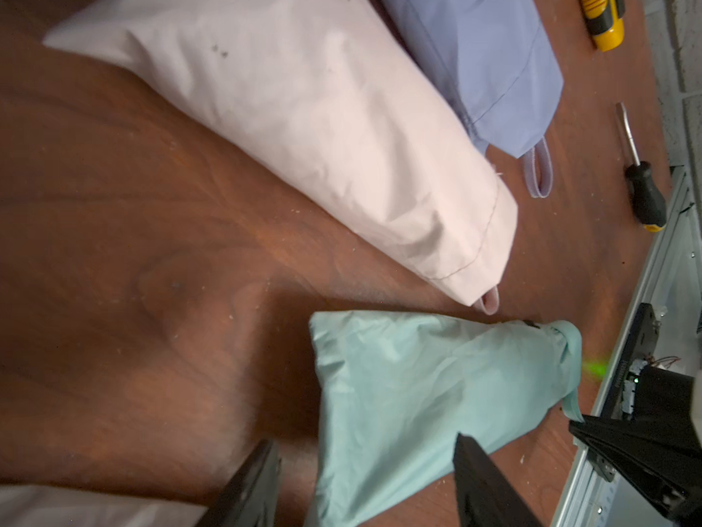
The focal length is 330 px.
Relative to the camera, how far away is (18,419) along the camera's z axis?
10.5 cm

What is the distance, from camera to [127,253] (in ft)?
0.377

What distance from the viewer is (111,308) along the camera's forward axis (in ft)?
0.374

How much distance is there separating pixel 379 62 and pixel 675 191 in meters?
0.589

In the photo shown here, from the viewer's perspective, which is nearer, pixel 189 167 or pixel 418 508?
pixel 189 167

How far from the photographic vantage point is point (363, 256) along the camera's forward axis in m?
0.163

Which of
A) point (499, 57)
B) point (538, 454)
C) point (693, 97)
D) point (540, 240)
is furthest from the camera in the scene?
point (693, 97)

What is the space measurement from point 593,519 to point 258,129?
0.510 meters

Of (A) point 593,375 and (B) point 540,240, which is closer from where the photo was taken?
(B) point 540,240

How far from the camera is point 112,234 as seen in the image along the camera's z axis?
0.368 ft

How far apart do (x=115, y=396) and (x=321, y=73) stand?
0.120m

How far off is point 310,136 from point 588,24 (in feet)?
1.021

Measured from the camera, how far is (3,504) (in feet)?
0.329

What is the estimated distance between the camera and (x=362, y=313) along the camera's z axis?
14.6 cm

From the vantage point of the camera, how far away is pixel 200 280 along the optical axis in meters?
0.127

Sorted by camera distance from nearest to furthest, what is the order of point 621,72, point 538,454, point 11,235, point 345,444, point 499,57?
point 11,235 → point 345,444 → point 499,57 → point 538,454 → point 621,72

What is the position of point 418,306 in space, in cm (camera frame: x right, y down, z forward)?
(3.8, 2.2, 18.5)

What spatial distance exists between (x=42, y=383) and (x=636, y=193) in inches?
19.29

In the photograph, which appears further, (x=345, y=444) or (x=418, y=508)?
(x=418, y=508)

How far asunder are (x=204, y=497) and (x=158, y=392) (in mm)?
46

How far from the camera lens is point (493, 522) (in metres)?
0.065

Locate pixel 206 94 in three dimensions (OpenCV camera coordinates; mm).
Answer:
(-39, -43, 93)

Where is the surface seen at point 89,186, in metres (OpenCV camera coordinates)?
(-0.081, -0.022, 0.108)
